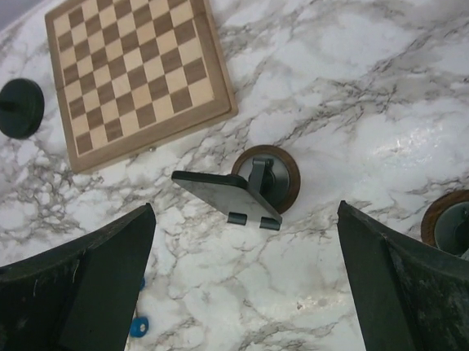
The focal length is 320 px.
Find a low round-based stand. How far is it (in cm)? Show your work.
Pixel: (19, 103)
Edges: (19, 78), (19, 138)
Size in the image = 138 − 78 = 60 px
Real size ≈ 10.9 cm
Depth = focal length × real size / size in the image = 320 × 10.9 / 60 = 58.1 cm
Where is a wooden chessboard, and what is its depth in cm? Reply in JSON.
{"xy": [140, 74], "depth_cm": 46.4}
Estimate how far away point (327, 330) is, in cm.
38.1
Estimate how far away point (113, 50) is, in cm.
48.4
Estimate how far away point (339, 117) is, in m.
0.388
